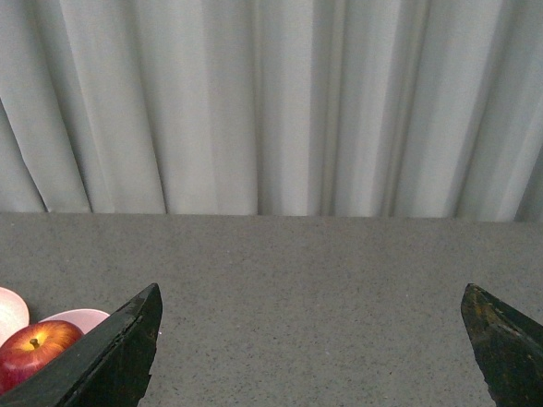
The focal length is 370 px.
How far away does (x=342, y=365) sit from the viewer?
0.409 m

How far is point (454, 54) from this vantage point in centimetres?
56.1

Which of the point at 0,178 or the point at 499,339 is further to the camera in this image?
the point at 0,178

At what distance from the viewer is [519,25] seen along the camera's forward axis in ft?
1.820

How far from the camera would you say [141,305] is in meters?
0.086

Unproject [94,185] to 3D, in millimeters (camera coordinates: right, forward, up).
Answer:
(-327, 681, 34)

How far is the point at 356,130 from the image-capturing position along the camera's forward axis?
635 millimetres

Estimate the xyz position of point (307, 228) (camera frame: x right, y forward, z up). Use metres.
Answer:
(0.063, 0.653, -0.044)

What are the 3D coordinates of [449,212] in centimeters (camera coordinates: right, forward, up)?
(34.3, 70.5, -1.8)

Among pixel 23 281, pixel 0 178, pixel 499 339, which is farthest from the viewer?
pixel 0 178

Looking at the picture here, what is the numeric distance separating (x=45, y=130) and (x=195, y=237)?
0.986 ft

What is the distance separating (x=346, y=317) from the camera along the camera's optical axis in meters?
0.468

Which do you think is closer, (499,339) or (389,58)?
(499,339)

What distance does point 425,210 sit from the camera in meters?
0.702

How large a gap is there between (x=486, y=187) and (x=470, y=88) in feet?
0.691

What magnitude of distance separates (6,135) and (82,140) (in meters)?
0.122

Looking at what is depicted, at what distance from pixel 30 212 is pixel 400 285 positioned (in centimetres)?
68.1

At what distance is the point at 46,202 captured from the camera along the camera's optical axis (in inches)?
26.90

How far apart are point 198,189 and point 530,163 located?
0.587 m

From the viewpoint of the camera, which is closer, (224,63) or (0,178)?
(224,63)

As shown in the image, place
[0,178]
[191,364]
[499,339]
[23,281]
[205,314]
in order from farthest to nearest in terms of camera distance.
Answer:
1. [0,178]
2. [23,281]
3. [205,314]
4. [191,364]
5. [499,339]

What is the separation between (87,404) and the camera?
67mm

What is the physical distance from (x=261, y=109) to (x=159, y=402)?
45.1 centimetres
